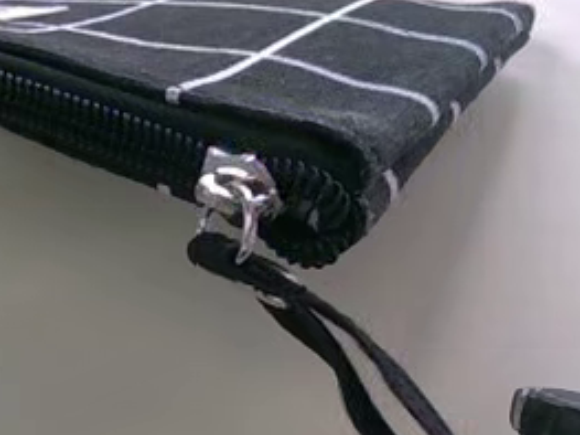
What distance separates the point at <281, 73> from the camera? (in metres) 0.123
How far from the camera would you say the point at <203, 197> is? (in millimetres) 106
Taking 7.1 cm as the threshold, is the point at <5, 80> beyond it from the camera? yes
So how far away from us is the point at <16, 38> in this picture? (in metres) 0.125
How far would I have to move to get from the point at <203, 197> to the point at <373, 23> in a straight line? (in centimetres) 6.3
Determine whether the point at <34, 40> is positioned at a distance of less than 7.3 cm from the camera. no
